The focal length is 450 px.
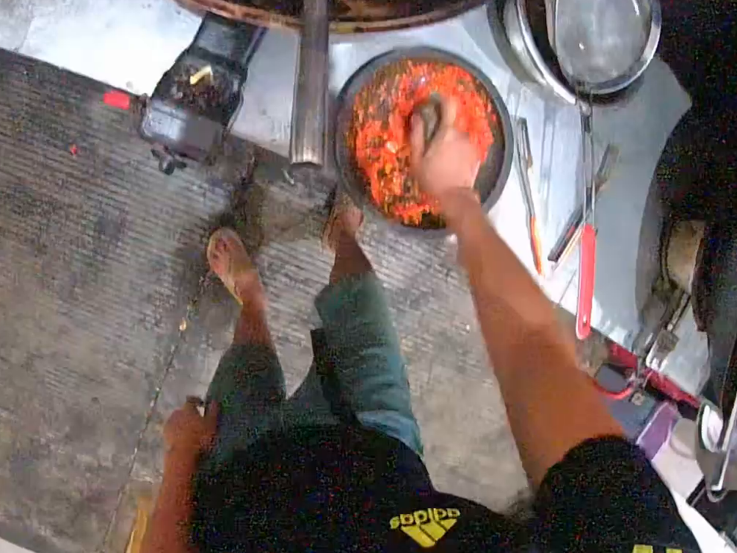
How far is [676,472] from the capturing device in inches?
56.12

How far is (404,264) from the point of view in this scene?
1331 millimetres

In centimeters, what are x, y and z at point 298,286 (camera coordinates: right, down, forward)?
(-19.3, 2.8, 123.6)

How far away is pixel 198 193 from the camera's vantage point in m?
1.078

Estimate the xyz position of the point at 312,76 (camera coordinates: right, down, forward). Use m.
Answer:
(-0.037, -0.147, 0.307)

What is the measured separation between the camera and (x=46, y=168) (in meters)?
0.953

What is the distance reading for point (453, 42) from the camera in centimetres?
57.5

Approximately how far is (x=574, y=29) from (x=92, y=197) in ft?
3.720

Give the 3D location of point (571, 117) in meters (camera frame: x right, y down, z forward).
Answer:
(0.350, -0.266, 0.674)

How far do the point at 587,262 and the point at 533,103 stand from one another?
0.891 feet

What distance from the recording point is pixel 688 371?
0.939 m

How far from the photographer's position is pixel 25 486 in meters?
1.114

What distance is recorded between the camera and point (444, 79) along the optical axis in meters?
0.562

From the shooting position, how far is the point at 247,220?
1.144 metres
